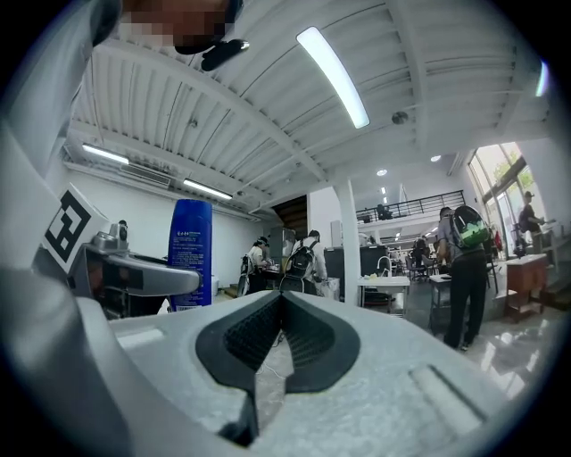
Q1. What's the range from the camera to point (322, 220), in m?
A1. 3.28

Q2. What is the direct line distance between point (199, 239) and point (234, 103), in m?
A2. 1.73

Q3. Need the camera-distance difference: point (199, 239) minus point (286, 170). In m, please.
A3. -2.47

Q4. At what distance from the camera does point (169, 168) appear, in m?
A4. 2.33

